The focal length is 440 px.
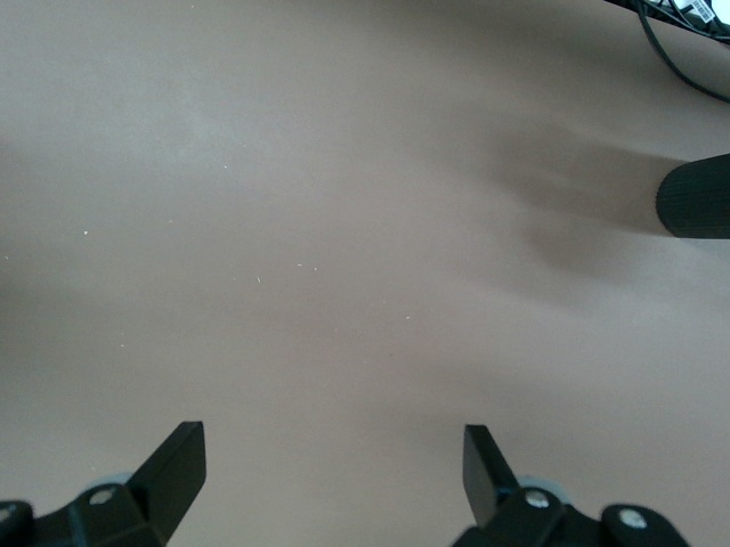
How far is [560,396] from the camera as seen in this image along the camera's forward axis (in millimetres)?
577

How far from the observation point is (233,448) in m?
0.573

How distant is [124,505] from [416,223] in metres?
0.476

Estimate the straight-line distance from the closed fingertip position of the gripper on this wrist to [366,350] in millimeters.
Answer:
402

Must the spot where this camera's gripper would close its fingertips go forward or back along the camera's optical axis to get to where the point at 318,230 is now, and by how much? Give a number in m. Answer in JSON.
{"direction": "forward", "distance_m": 0.384}

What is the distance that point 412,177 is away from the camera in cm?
54.4

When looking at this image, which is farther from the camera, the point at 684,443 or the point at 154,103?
the point at 684,443

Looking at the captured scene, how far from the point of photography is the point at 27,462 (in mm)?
568

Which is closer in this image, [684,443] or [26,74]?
[26,74]

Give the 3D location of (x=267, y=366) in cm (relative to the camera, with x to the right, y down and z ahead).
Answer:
(-12.8, 11.6, 56.3)

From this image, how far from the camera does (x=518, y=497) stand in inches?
4.17

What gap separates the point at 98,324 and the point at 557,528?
59.5 centimetres

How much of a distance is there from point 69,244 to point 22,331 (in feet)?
0.417

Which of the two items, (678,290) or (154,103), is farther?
(678,290)

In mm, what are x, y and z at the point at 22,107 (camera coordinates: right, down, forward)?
(-415, -201, 525)

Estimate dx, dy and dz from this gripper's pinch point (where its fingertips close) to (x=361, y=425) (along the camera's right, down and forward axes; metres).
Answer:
(0.002, 0.136, 0.410)

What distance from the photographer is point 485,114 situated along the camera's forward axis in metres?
0.539

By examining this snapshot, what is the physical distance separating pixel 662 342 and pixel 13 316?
833mm

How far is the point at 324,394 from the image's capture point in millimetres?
569

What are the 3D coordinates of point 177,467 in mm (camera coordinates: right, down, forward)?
(-56, 56, 128)

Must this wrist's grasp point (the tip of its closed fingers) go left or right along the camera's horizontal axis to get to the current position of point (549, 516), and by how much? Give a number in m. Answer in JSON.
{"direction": "right", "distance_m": 0.051}

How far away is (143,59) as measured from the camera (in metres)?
0.523

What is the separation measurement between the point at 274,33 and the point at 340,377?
43.0cm

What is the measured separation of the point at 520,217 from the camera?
552 mm

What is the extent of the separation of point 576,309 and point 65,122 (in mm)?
675
